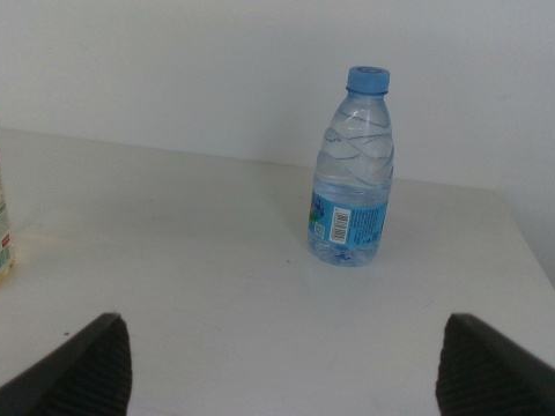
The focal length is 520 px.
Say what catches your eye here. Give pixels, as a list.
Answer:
- water bottle (354, 173)

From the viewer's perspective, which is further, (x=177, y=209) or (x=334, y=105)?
(x=334, y=105)

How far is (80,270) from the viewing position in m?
0.422

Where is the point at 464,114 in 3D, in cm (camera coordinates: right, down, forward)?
(21.3, -10.7, 61.2)

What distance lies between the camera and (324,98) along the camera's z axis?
2.028 ft

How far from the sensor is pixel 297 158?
2.163 feet

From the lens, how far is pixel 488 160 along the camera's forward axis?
0.634 meters

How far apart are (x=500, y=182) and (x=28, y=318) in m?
0.537

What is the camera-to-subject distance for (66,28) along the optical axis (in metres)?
0.605

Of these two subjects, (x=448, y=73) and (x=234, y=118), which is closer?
(x=448, y=73)

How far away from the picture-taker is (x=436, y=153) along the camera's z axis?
0.637 m

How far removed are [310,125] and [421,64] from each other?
14.1 centimetres

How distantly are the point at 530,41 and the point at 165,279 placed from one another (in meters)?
0.451

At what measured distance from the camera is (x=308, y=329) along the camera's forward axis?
15.16 inches

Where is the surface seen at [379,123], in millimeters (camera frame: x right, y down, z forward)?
(78, -65, 407)

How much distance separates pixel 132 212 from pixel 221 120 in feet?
0.597

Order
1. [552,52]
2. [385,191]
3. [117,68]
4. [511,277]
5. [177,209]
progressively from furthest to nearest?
[117,68] > [552,52] > [177,209] > [511,277] > [385,191]

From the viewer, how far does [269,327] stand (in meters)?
0.383
